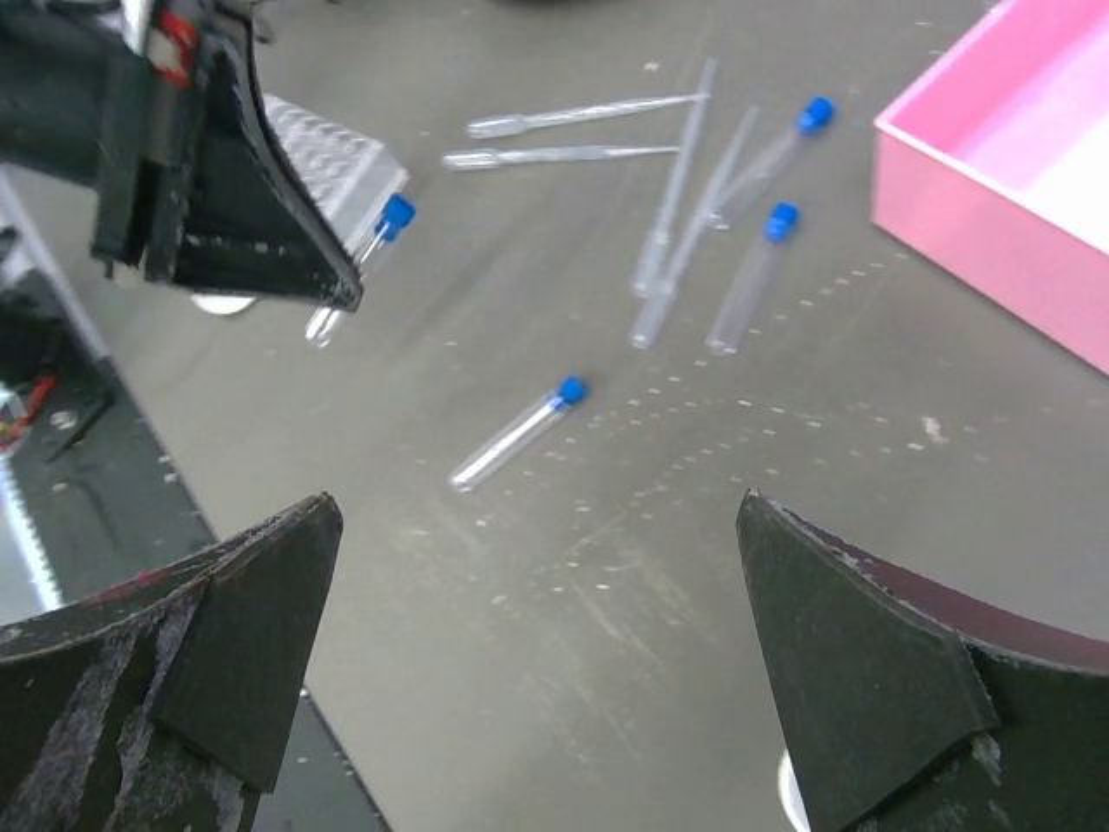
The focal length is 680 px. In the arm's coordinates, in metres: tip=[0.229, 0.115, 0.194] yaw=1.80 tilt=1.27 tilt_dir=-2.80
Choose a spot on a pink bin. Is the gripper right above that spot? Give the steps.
Pink bin: pixel (1030, 212)
Where the gripper would land: (682, 603)
Gap right in the image ≈ 0.148 m
Gap up in the image ≈ 0.123 m
Image right, in the arm's axes = (cos(yaw), sin(yaw)) = (cos(1.80), sin(1.80)) = (-0.227, 0.974)
Image up, in the arm's axes = (-sin(yaw), cos(yaw)) = (-0.974, -0.227)
Move = gap right × image right + gap up × image up = 0.148 × (-0.227, 0.974) + 0.123 × (-0.974, -0.227) = (-0.153, 0.116) m
New position = tip + move = (0.229, 0.115) + (-0.153, 0.116) = (0.076, 0.231) m
Length of the move = √((-0.153)² + 0.116²) = 0.192 m
Lined up (within 0.02 m)? 0.192 ≥ 0.02, so no
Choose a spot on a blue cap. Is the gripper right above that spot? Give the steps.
Blue cap: pixel (818, 113)
Where the gripper would land: (682, 603)
Gap right in the image ≈ 0.093 m
Gap up in the image ≈ 0.243 m
Image right, in the arm's axes = (cos(yaw), sin(yaw)) = (cos(1.80), sin(1.80)) = (-0.227, 0.974)
Image up, in the arm's axes = (-sin(yaw), cos(yaw)) = (-0.974, -0.227)
Move = gap right × image right + gap up × image up = 0.093 × (-0.227, 0.974) + 0.243 × (-0.974, -0.227) = (-0.258, 0.035) m
New position = tip + move = (0.229, 0.115) + (-0.258, 0.035) = (-0.029, 0.150) m
Length of the move = √((-0.258)² + 0.035²) = 0.260 m
Lined up (within 0.02 m)? 0.260 ≥ 0.02, so no
